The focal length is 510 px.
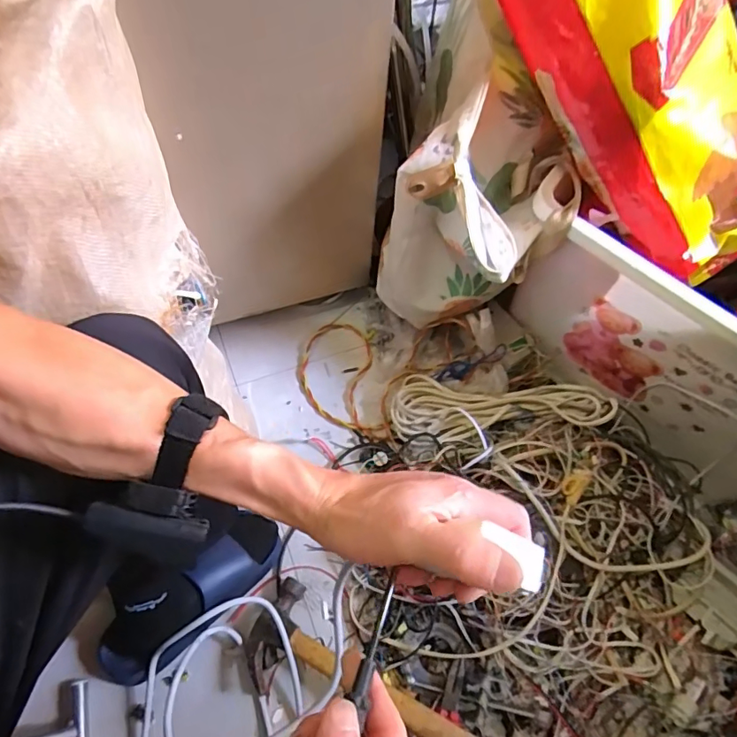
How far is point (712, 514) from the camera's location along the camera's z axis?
0.773 metres

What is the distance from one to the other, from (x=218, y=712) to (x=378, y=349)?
0.602 metres

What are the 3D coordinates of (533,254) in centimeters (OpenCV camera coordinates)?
(21.7, -14.7, 71.7)

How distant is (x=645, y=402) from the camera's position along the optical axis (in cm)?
72.3

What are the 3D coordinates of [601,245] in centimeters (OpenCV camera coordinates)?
(27.7, -14.3, 65.4)

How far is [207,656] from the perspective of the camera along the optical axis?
2.164 feet

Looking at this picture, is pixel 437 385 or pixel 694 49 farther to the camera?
pixel 437 385

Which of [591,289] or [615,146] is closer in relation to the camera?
[615,146]

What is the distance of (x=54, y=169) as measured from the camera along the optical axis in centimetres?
30.2

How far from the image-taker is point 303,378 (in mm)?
902

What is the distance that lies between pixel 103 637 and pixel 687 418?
831 millimetres

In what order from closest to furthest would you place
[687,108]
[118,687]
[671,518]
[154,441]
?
[154,441], [687,108], [118,687], [671,518]

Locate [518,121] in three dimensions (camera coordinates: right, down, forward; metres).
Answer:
(0.186, -0.310, 0.696)

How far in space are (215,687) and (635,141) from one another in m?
0.833

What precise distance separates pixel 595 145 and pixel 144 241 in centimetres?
49.9

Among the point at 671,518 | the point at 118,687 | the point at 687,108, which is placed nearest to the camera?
the point at 687,108

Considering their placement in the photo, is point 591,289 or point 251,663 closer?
point 251,663

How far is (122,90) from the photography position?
399 mm

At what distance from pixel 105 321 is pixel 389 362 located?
0.559 meters

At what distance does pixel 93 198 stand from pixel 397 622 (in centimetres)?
61.2

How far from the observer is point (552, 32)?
0.548 m

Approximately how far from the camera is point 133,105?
0.426m

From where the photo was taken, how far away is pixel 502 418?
83.2 centimetres
